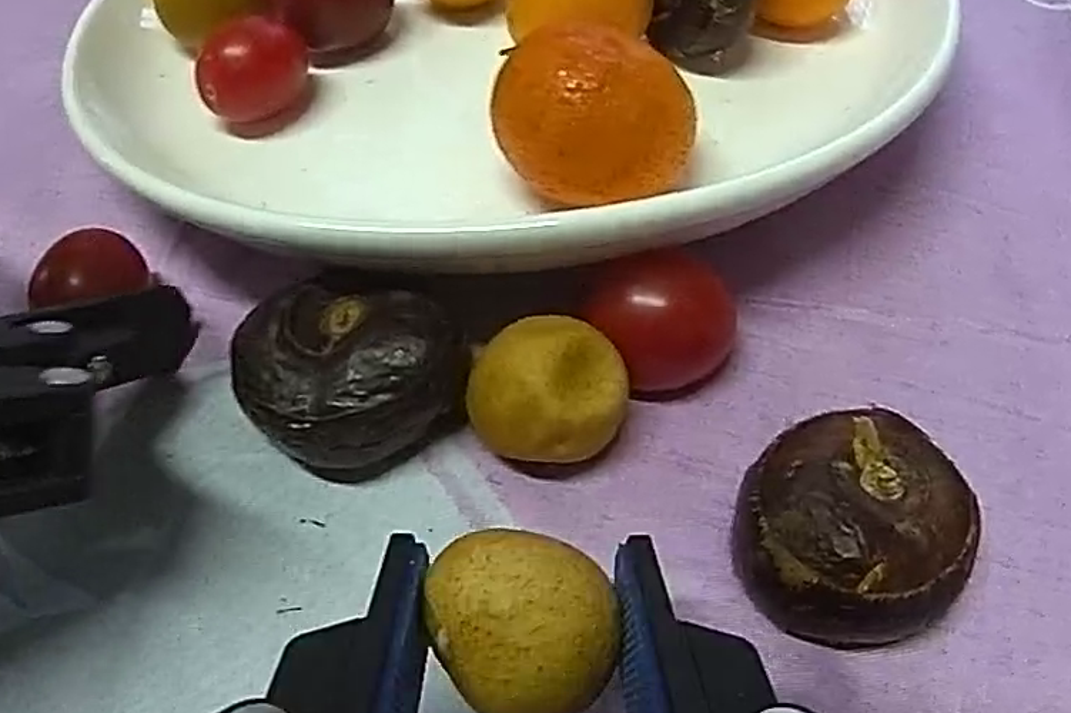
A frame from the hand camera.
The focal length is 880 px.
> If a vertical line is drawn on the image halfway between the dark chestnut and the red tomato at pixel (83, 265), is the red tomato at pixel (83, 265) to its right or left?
Left.
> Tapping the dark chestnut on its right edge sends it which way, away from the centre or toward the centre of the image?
Away from the centre.
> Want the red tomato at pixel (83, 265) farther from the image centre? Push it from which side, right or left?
Right.
